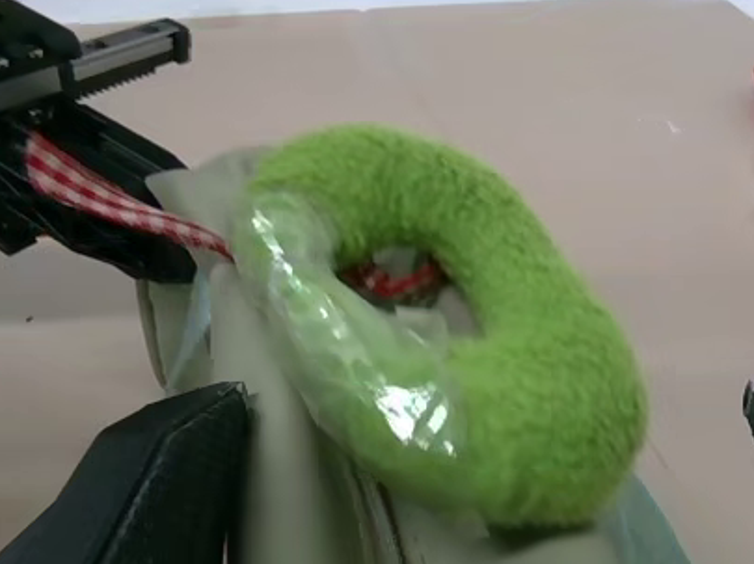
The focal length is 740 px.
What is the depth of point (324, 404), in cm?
9.5
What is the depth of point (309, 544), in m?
0.088
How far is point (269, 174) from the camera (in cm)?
11.0
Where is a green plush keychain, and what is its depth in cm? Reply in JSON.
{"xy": [514, 423], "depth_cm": 9.1}
